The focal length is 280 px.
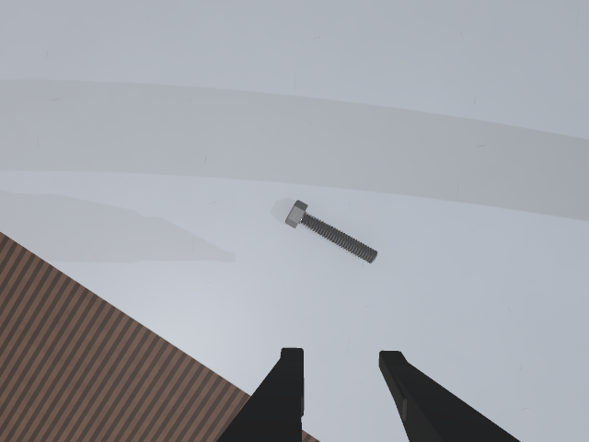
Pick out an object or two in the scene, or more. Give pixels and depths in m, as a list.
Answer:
- bolt [329, 232]: 0.218 m

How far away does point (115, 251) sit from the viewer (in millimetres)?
238

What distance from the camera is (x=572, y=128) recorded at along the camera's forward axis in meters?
0.22

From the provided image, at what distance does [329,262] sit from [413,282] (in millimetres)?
72

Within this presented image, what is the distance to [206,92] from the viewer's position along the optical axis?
8.97 inches

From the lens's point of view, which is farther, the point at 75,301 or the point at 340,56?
the point at 75,301

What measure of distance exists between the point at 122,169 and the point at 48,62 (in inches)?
4.27

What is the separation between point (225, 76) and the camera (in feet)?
0.74

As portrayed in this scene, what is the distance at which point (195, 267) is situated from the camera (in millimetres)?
237

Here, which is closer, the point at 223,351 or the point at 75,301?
the point at 223,351

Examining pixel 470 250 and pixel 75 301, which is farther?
pixel 75 301

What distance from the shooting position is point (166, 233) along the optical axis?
0.24 m

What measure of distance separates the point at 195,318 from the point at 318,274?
114mm

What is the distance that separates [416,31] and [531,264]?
21.1cm

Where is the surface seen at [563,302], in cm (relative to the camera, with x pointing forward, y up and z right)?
(22.7, -6.7, 22.2)

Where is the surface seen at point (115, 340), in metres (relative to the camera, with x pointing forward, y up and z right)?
(0.985, -0.426, -0.640)

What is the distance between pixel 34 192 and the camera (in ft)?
0.78

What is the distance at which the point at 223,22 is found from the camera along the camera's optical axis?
224 millimetres
